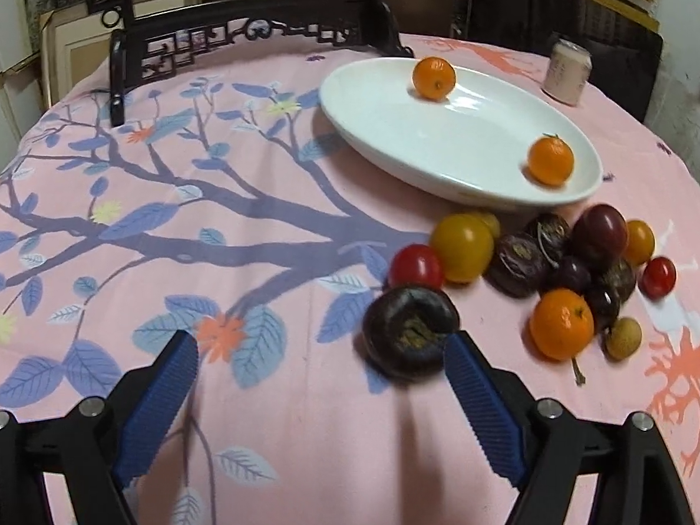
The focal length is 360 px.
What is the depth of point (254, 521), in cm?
10.5
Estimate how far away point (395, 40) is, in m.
0.449
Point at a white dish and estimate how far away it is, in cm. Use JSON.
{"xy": [438, 139], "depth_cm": 29.2}
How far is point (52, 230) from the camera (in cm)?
21.3
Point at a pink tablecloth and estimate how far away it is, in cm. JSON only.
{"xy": [143, 275], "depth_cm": 18.9}
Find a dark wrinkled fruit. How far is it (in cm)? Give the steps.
Location: (411, 331)
Edges: (387, 378), (427, 286)
Size in pixels = sqrt((427 - 387)^2 + (378 - 286)^2) = 100 px
Actual size: about 4.3 cm
Distance = focal length * actual size / size in pixels = 360 * 4.3 / 100 = 15.5 cm
